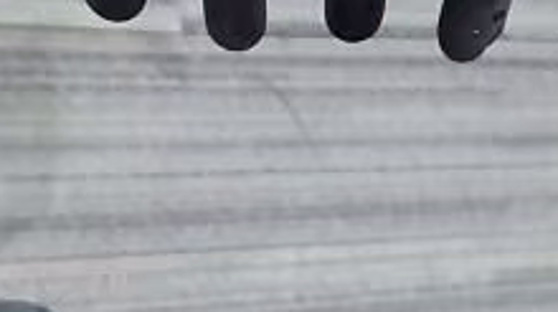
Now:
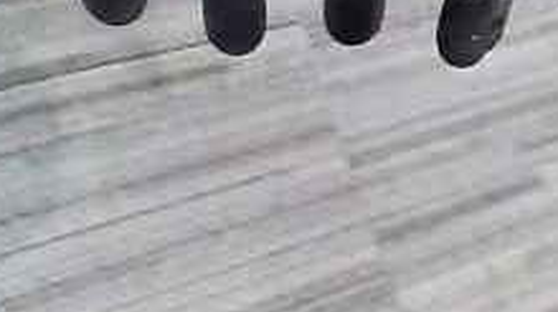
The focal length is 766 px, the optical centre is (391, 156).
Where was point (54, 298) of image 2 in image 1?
[436, 211]
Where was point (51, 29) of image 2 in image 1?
hidden
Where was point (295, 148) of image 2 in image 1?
out of view
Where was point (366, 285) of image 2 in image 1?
out of view
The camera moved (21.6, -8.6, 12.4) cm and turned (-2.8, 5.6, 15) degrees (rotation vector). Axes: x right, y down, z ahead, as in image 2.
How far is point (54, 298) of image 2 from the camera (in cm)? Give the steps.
In image 1: (436, 211)
Lens distortion: small
Without the rotation = (436, 211) rotated by (2.8, -5.6, -15) degrees = (370, 170)
Disparity in x = 370 - 54 = 316 px
Pixels from centre = 370 - 391 = -21 px
Depth = (focal length · move right - pixels from centre · move ahead) / disparity = (766 · 21.6 - (-21) · 12.4) / 316 = (16545.6 - (-260.4)) / 316 = 16806 / 316 = 53.2 cm
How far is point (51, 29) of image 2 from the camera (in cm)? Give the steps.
In image 1: hidden, so can't triangulate
Depth ≈ 57.1 cm
